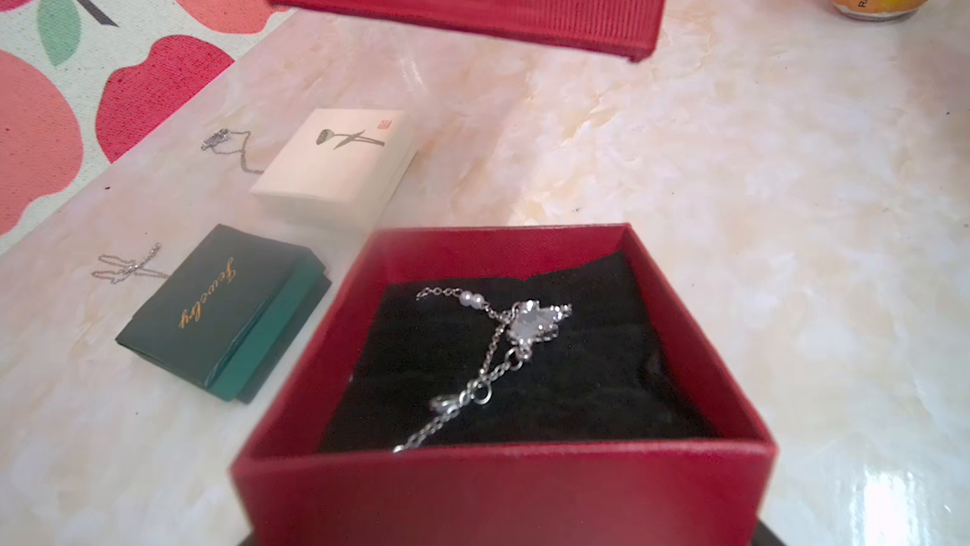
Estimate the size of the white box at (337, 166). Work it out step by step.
Real size: about 9.2 cm
Opposite edges: (304, 220), (373, 109)
Apparent size = sqrt((373 - 304)^2 + (220 - 109)^2) = 131 px
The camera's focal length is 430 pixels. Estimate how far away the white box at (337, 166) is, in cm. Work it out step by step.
Distance from the camera = focal length * real size / apparent size = 430 * 9.2 / 131 = 30.2 cm
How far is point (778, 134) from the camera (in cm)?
27.9
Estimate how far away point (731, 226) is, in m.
0.246
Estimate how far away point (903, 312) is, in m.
0.200
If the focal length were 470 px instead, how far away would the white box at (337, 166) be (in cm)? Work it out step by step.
Distance from the camera = focal length * real size / apparent size = 470 * 9.2 / 131 = 33.0 cm
